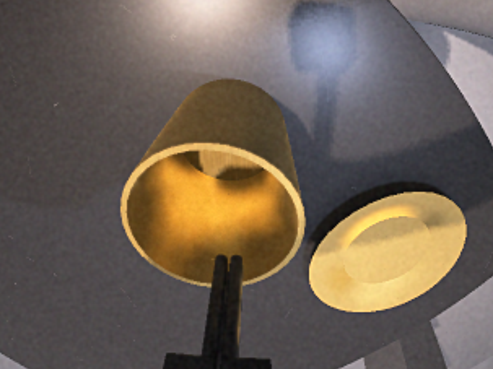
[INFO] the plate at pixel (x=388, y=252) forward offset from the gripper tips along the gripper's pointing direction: 12.3 centimeters.
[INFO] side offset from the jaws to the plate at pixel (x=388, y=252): 15.6 centimeters right.
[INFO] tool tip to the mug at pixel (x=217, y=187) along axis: 10.7 centimeters.
